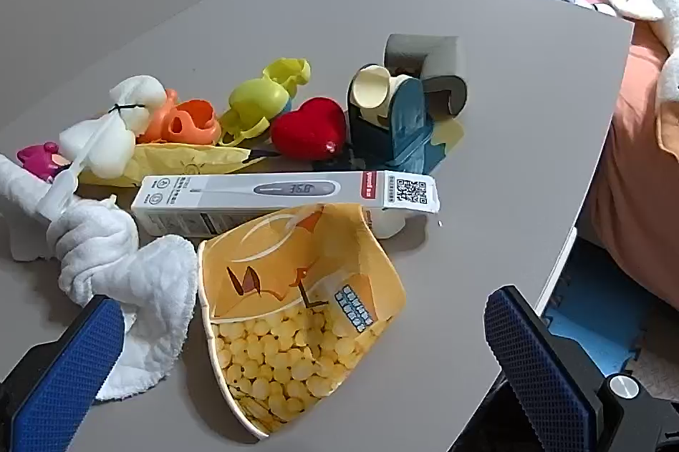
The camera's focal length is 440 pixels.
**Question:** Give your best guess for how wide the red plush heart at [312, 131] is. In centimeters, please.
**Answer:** roughly 4.7 cm

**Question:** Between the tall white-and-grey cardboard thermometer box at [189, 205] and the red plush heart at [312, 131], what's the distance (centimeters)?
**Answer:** roughly 8.5 cm

